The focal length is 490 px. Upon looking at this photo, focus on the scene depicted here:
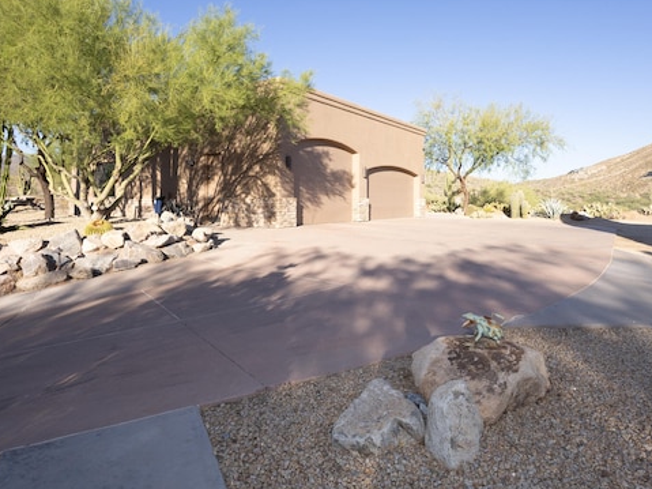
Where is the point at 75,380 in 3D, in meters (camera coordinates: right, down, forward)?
(-2.14, 1.17, 4.33)

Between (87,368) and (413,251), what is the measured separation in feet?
27.7

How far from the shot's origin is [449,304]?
260 inches

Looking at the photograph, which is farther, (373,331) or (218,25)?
(218,25)

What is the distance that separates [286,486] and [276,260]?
7.95m

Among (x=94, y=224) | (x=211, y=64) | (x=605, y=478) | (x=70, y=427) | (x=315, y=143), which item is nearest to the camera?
(x=605, y=478)

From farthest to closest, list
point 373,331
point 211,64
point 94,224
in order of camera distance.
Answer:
point 211,64
point 94,224
point 373,331

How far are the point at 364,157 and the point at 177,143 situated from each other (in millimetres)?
10204

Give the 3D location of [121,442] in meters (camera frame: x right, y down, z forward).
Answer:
(-1.29, 1.26, 3.20)

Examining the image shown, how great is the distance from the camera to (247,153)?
19.9 m

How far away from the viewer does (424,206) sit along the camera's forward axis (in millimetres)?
28414

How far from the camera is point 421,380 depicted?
3654mm

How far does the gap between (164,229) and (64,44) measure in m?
4.95

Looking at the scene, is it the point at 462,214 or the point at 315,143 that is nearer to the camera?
the point at 315,143

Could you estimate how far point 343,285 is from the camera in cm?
804

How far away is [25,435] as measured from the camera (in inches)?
133

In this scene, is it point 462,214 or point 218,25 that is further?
point 462,214

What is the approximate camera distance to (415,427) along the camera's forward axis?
313 cm

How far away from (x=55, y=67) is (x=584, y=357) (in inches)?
503

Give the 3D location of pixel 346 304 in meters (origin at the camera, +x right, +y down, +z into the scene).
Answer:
(0.29, 0.84, 6.78)

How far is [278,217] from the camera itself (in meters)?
19.1

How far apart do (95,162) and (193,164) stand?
6880 millimetres

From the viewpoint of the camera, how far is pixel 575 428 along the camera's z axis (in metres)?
3.16
